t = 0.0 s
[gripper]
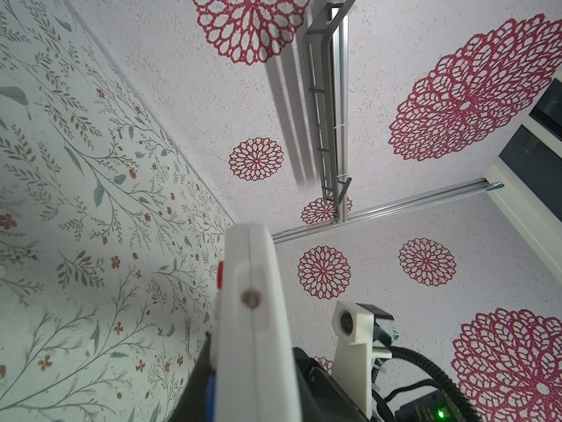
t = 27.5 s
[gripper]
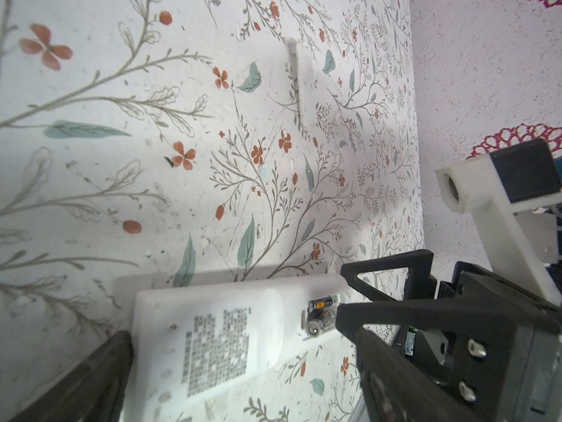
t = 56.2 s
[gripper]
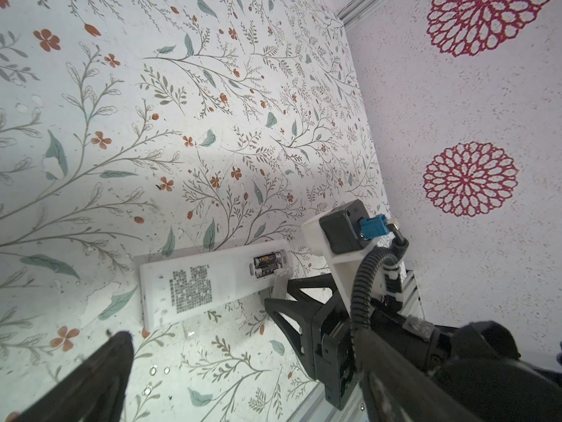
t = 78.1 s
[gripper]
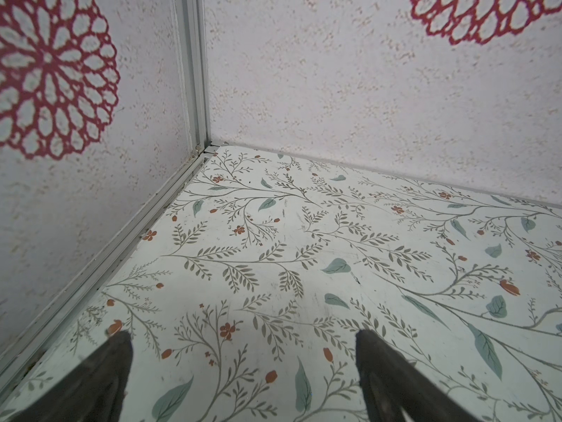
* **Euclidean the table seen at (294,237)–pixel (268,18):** 0.311 m
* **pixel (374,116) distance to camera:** 0.416 m
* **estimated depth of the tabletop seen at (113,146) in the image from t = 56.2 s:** 0.182 m
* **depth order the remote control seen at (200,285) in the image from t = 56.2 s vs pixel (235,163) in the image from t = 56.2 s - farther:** pixel (235,163) in the image from t = 56.2 s
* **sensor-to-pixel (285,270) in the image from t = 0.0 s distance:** 1.042 m
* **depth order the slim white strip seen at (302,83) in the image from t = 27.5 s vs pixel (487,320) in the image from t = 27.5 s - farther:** the slim white strip seen at (302,83) in the image from t = 27.5 s
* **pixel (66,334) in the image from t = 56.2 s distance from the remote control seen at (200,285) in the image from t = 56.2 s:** 0.097 m
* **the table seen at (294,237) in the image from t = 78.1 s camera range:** 0.292 m
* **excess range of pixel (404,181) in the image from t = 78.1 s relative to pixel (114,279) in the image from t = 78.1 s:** 0.193 m
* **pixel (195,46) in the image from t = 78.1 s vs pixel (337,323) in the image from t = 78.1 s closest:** pixel (337,323) in the image from t = 78.1 s
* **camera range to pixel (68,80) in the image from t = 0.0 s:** 0.288 m
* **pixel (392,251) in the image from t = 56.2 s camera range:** 0.185 m
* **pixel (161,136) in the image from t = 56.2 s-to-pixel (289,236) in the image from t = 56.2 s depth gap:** 0.128 m
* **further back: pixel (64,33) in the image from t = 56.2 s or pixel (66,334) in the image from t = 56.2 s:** pixel (64,33) in the image from t = 56.2 s
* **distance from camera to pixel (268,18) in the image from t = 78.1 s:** 0.355 m
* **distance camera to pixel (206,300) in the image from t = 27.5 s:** 0.106 m
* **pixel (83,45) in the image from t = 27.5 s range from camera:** 0.082 m
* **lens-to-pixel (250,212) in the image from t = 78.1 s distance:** 0.315 m
